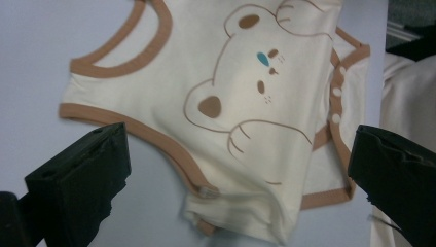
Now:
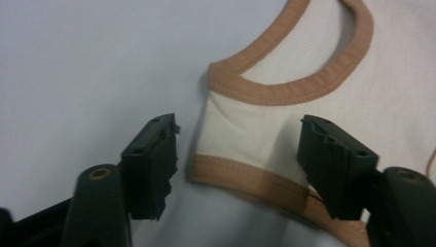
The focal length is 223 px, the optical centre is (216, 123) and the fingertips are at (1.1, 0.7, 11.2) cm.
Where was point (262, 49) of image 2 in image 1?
[108, 49]
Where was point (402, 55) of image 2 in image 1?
[186, 43]
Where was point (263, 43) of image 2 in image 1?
[109, 45]
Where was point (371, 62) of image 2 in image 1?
[169, 49]
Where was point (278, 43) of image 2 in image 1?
[117, 44]
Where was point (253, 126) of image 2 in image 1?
[95, 88]
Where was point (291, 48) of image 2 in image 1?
[124, 47]
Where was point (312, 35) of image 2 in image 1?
[137, 38]
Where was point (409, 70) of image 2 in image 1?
[189, 51]
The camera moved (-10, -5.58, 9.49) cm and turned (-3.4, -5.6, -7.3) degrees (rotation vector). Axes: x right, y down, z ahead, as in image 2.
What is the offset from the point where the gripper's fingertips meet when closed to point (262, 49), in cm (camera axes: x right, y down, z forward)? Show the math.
Match in image 1: (108, 49)
Lens distortion: small
With the camera's turn undone = (108, 49) rotated by (3.4, 5.6, 7.3) degrees = (142, 26)
Parallax in x = 142 - 262 = -120 px
Pixels from centre = 142 - 216 = -74 px
Depth = (focal length · move right - pixels from centre · move ahead) / parallax = (223 · (-10) - (-74) · 9.49) / (-120) = (-2230 - (-702.26)) / (-120) = -1527.74 / (-120) = 12.7 cm
Right of the camera = (x - centre x) · depth / focal length = (262 - 216) · 12.7 / 223 = 2.6 cm
Down from the camera = (y - centre y) · depth / focal length = (49 - 123) · 12.7 / 223 = -4.2 cm
Offset = (right, down, depth) - fingertips = (2.6, -4.2, 12.7) - (1.1, 0.7, 11.2) = (1.5, -4.9, 1.5) cm
Between the fingers? no
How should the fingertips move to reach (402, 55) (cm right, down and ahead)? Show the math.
Match in image 1: (186, 43)
Lens distortion: small
With the camera's turn undone = (186, 43) rotated by (3.4, 5.6, 7.3) degrees = (219, 26)
Parallax in x = 219 - 402 = -183 px
Pixels from centre = 219 - 216 = 3 px
Depth = (focal length · move right - pixels from centre · move ahead) / parallax = (223 · (-10) - 3 · 9.49) / (-183) = (-2230 - 28.47) / (-183) = -2258.47 / (-183) = 12.3 cm
Right of the camera = (x - centre x) · depth / focal length = (402 - 216) · 12.3 / 223 = 10.3 cm
Down from the camera = (y - centre y) · depth / focal length = (55 - 123) · 12.3 / 223 = -3.8 cm
Offset = (right, down, depth) - fingertips = (10.3, -3.8, 12.3) - (1.1, 0.7, 11.2) = (9.2, -4.5, 1.1) cm
Between the fingers? no
